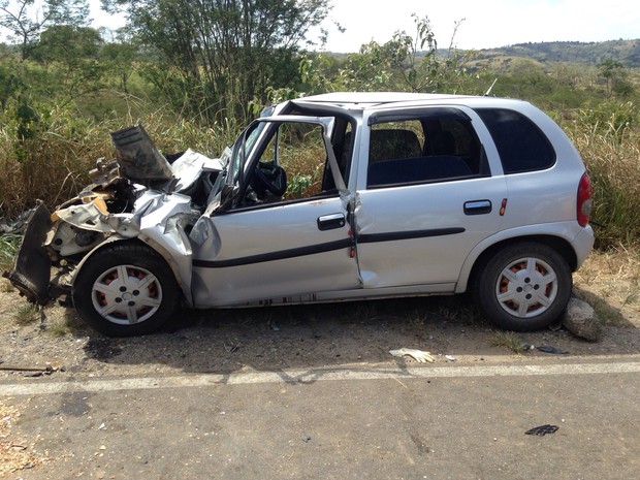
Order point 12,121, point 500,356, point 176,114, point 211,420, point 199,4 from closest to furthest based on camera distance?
point 211,420
point 500,356
point 12,121
point 176,114
point 199,4

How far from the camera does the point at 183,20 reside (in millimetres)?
14234

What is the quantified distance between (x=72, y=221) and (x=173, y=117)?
4.22 meters

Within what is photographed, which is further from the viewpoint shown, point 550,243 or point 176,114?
point 176,114

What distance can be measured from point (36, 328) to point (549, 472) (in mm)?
3865

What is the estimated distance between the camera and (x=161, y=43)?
1441 centimetres

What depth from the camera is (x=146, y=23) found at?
46.6ft

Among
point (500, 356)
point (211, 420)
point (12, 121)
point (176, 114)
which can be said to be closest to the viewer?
point (211, 420)

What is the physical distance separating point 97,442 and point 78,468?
221mm

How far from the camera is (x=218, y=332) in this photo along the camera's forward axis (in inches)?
178

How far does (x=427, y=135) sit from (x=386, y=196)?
0.76m

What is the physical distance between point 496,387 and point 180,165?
131 inches

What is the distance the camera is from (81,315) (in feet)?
14.1

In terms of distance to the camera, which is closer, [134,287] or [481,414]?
[481,414]

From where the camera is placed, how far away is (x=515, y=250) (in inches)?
171

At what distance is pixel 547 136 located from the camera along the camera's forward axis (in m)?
4.38

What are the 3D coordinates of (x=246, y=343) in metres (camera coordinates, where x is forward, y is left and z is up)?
(4.37, 0.55, -0.77)

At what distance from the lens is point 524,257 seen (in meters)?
4.38

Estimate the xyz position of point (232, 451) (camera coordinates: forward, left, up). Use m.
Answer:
(3.11, 0.47, -1.13)

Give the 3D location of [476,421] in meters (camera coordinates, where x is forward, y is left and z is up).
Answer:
(3.40, -0.91, -1.06)

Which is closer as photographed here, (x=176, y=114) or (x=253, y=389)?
(x=253, y=389)

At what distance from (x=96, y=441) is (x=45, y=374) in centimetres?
102

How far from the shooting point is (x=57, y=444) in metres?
3.17
